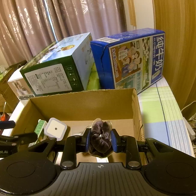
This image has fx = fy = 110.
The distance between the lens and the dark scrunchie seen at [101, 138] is 11.8 centimetres.
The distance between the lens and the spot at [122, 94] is 27.7 centimetres.
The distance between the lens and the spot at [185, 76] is 48.8 centimetres.
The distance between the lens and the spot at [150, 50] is 32.9 centimetres.
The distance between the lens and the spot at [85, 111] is 33.9 centimetres.
